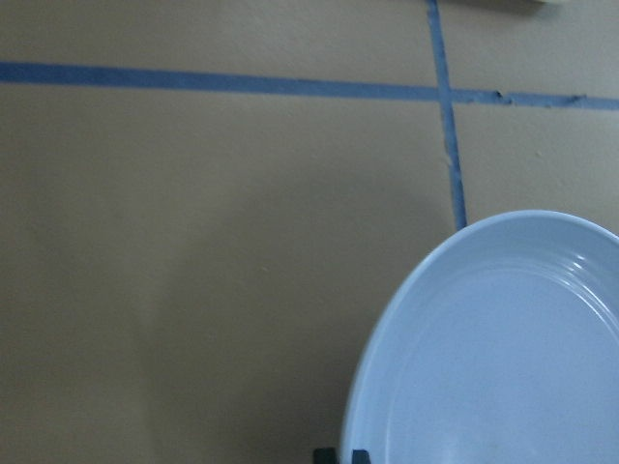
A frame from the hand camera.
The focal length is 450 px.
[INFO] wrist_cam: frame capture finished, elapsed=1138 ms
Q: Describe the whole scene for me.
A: A pale, round plate or shallow dish fills the lower right of the view, cut off by the edge of the photo. Behind it is a plain brownish surface with blue lines that cross near the top right. Part of a pale object shows at the top edge, and the picture is dim and a little blurry.
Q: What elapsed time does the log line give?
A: 1138 ms
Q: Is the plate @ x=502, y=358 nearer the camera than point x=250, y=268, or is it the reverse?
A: The plate @ x=502, y=358.
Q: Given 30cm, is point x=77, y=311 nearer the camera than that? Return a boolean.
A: True
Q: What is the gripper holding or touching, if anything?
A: Apparently the rim of the pale dish
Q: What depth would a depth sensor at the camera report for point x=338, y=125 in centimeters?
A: 27.5cm.
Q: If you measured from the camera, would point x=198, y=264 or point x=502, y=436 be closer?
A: Point x=502, y=436.
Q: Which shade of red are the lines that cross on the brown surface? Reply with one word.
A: Blue
